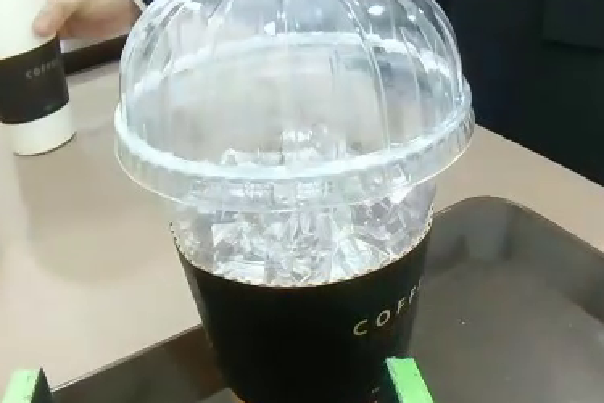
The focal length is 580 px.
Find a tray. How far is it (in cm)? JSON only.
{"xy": [522, 347], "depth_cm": 25.4}
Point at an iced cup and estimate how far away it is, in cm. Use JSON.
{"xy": [293, 110], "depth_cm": 11.7}
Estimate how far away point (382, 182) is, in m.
0.119
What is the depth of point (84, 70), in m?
0.654
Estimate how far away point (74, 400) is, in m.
0.226
